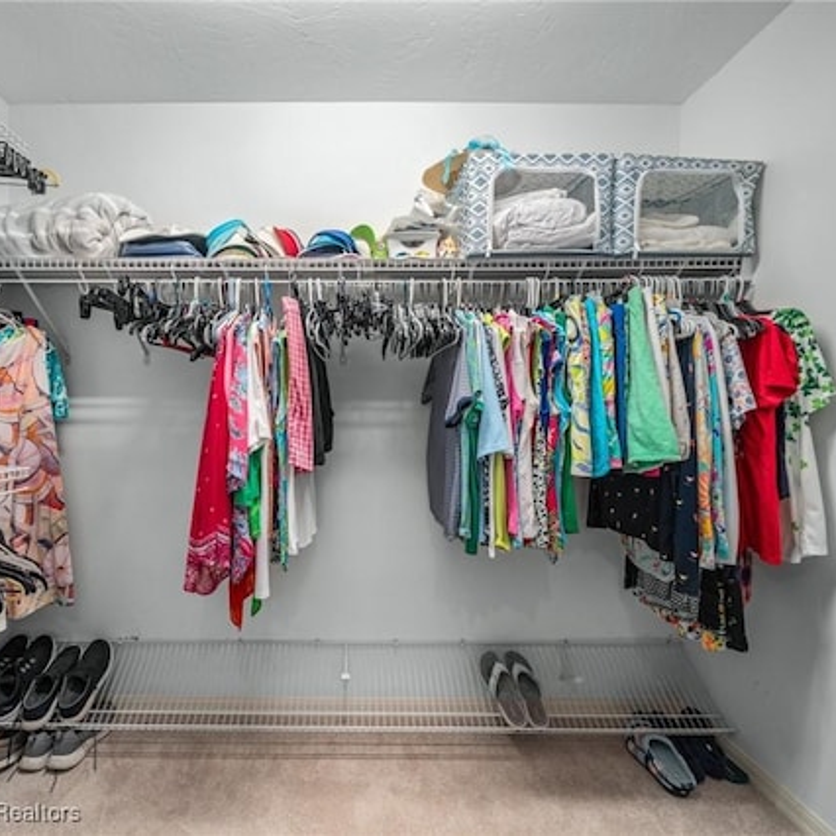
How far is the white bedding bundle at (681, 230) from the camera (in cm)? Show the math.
Edges: (638, 232), (736, 232)
True size across the line of sight ≈ 34.8 cm
Apparent size = 736 - 638 = 98 px
Focal length ≈ 460 px
Depth = focal length × true size / apparent size = 460 × 34.8 / 98 = 163.3 cm
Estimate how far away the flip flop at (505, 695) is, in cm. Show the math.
Edges: (485, 650), (519, 729)
True size across the line of sight ≈ 33.9 cm
Apparent size = √((519 - 485)² + (729 - 650)²) = 86 px
Depth = focal length × true size / apparent size = 460 × 33.9 / 86 = 181.3 cm
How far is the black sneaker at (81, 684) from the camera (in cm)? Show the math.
Edges: (103, 638), (67, 721)
True size across the line of sight ≈ 34.9 cm
Apparent size = √((103 - 67)² + (721 - 638)²) = 90 px
Depth = focal length × true size / apparent size = 460 × 34.9 / 90 = 178.4 cm
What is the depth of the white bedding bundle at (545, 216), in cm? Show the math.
Edges: (491, 222), (598, 218)
True size across the line of sight ≈ 35.8 cm
Apparent size = √((598 - 491)² + (222 - 218)²) = 107 px
Depth = focal length × true size / apparent size = 460 × 35.8 / 107 = 153.9 cm
